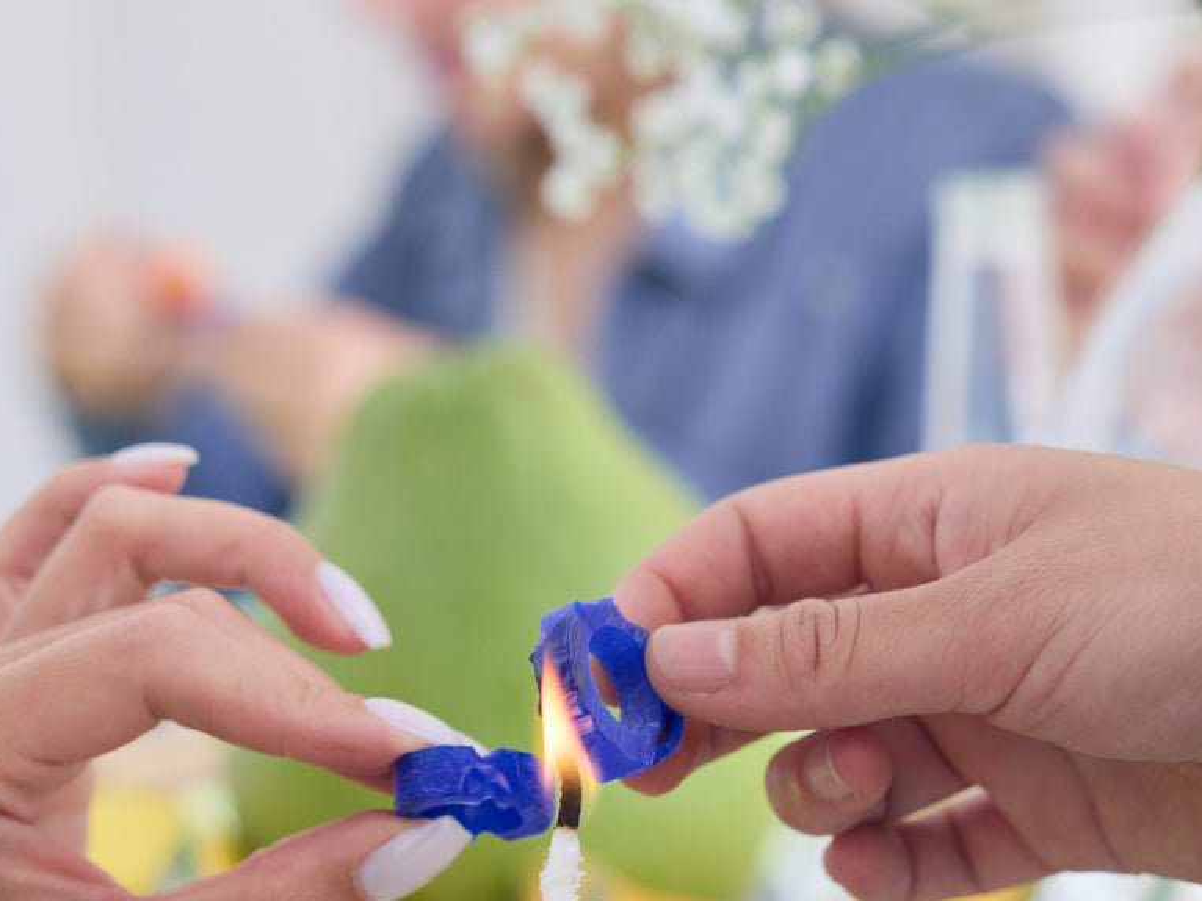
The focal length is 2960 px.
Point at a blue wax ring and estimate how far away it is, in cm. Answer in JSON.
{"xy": [624, 671], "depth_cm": 55.7}
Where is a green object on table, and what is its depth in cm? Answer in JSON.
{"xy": [474, 600], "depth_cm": 82.3}
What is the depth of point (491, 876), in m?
0.82
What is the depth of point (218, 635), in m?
0.55
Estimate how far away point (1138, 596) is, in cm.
53.5
